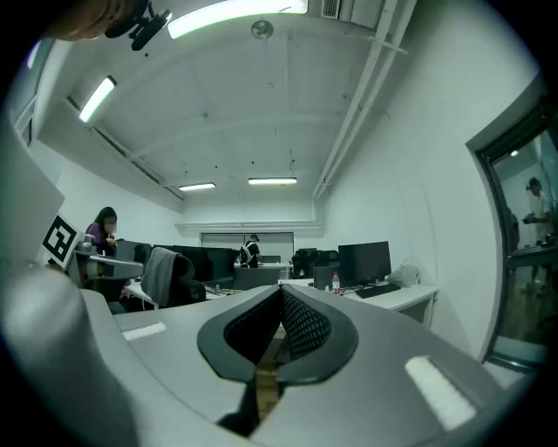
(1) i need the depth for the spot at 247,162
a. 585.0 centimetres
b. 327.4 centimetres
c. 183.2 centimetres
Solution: b
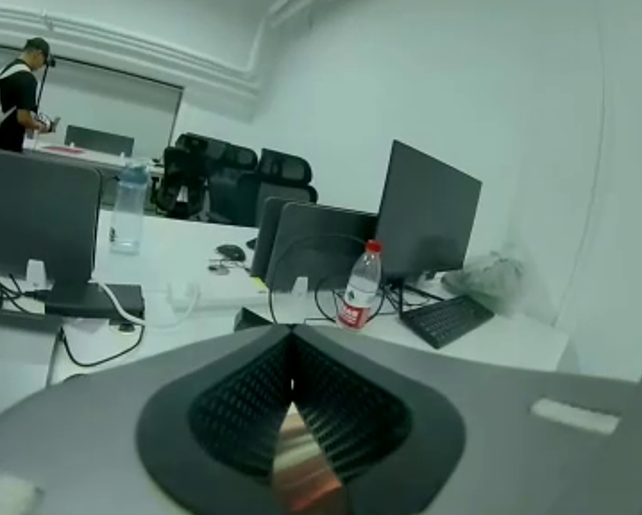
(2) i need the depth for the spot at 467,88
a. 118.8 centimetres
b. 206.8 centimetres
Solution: a
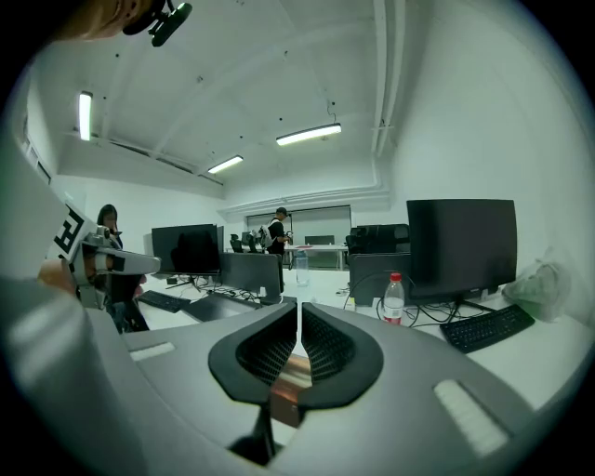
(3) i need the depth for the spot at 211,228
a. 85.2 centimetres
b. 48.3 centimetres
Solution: a
